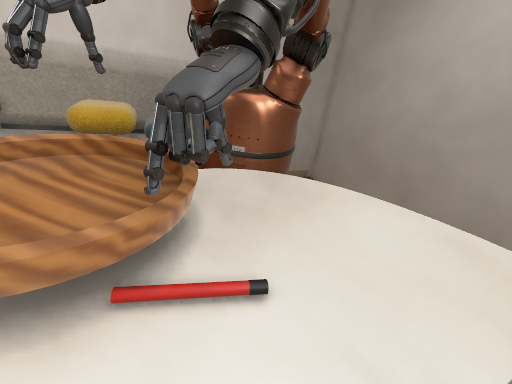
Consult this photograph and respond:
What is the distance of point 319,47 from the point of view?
65.2cm

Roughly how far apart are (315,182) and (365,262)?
304 millimetres

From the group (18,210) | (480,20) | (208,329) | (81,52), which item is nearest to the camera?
(208,329)

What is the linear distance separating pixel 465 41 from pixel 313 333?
1.884 meters

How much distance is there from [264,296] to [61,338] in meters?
0.195

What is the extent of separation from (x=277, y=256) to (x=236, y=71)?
0.250 metres

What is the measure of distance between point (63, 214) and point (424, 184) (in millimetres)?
1903

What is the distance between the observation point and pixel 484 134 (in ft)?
4.231

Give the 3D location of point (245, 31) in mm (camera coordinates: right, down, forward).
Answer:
(-9, -130, 189)

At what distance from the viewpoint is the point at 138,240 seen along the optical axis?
0.242 metres

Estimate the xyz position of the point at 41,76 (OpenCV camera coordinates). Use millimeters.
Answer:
(-1307, -704, 1422)

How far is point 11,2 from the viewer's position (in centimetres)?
134.0

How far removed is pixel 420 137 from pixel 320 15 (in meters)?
1.436

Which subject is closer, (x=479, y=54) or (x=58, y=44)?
(x=479, y=54)

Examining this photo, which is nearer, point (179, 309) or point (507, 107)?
point (179, 309)

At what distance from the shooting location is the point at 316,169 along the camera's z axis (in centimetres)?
264.9

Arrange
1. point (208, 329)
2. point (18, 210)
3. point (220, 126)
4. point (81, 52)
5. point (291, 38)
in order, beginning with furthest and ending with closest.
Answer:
1. point (81, 52)
2. point (291, 38)
3. point (18, 210)
4. point (208, 329)
5. point (220, 126)

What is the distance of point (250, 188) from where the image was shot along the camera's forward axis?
1.776 ft

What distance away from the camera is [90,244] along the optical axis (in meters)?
0.200

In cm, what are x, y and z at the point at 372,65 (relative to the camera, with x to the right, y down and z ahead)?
(95.3, -103.5, 190.9)

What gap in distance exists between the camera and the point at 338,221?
17.96 inches

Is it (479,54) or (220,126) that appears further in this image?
(479,54)

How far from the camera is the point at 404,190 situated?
5.656 ft
